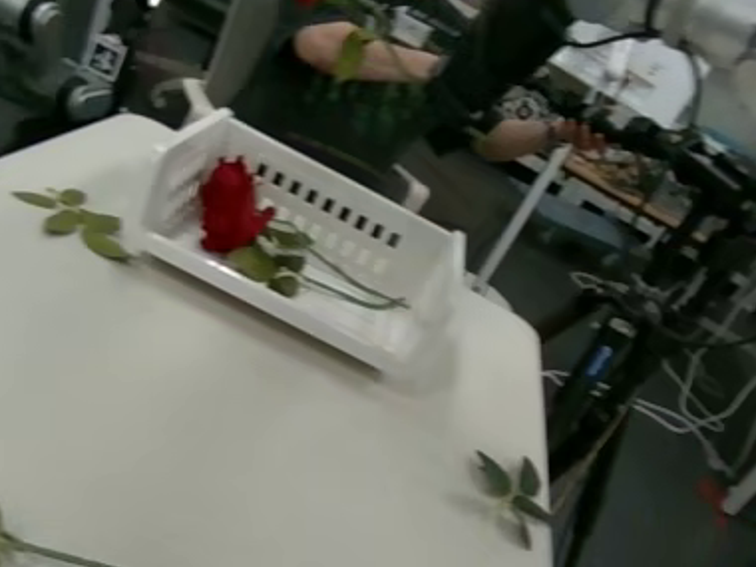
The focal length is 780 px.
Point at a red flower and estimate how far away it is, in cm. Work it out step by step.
Location: (231, 213)
Opposite edges: (235, 160), (239, 247)
Apparent span = sqrt((239 - 235)^2 + (247 - 160)^2) = 87 px
True span ≈ 10.0 cm
Depth = focal length * true span / apparent span = 780 * 10.0 / 87 = 89.7 cm
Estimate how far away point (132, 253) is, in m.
0.852
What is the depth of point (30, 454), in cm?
56.4
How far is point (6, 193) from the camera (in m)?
0.838
